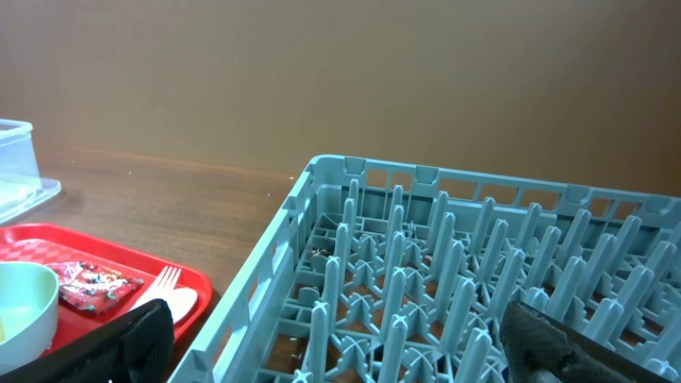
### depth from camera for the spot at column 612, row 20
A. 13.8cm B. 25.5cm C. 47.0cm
C

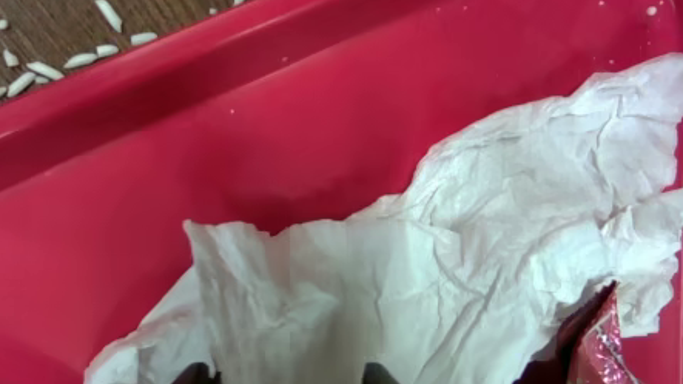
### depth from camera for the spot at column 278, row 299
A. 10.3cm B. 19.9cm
A

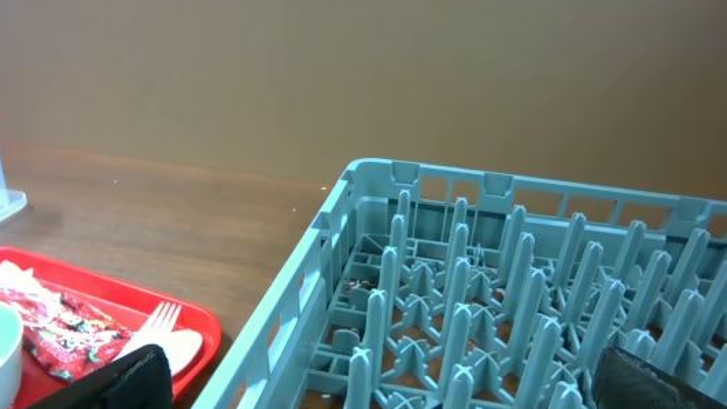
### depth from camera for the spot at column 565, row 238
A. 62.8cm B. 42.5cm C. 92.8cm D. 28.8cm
B

